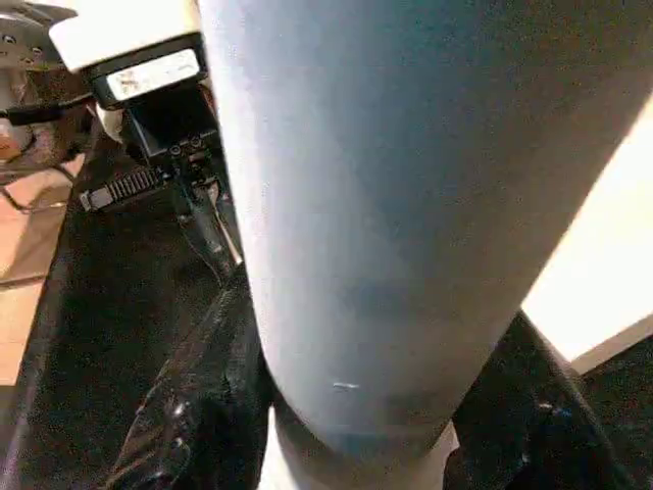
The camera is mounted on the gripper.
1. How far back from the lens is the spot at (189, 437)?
0.058 metres.
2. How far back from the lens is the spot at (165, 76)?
0.165 metres.
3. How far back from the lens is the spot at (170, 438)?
0.057 metres.
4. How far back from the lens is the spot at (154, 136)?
0.210 metres.
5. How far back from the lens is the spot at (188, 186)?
0.225 metres.
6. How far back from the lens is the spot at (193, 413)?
0.060 metres.
